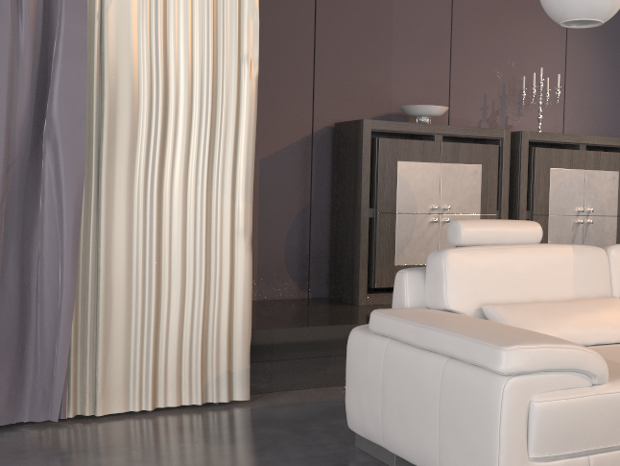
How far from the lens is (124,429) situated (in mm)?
3383

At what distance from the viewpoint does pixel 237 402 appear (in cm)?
384

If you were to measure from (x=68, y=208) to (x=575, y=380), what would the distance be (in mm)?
1946

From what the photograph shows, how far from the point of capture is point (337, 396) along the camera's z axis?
397cm

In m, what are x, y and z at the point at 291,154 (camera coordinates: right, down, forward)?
(-0.11, -0.47, 5.11)

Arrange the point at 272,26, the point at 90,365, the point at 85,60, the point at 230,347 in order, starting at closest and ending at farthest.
1. the point at 85,60
2. the point at 90,365
3. the point at 230,347
4. the point at 272,26

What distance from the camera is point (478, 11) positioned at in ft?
18.5

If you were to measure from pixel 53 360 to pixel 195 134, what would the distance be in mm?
1089

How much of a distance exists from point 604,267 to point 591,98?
3072 millimetres

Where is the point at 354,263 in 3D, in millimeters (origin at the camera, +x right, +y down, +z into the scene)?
(261, 179, 4951)

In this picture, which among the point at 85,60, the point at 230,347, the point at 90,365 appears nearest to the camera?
the point at 85,60

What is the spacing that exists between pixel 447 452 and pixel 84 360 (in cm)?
162

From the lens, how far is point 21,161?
3.27 meters

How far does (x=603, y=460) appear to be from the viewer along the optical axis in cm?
255

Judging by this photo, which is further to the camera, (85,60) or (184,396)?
(184,396)

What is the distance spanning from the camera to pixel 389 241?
4962 mm

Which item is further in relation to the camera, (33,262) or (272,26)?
(272,26)

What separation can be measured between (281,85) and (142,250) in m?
1.84

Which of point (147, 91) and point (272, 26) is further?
point (272, 26)

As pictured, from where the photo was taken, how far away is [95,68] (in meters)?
3.44

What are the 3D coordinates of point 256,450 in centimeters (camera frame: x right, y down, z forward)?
(-19, 79, 313)

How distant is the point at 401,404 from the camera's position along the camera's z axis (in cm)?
282

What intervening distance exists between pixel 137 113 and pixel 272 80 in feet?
5.32
